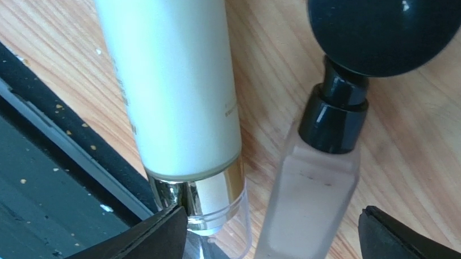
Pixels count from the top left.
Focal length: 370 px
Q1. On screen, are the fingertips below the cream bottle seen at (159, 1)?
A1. yes

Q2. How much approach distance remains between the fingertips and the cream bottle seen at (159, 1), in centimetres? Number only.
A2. 2.4

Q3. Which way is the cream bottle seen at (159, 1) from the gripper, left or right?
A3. left

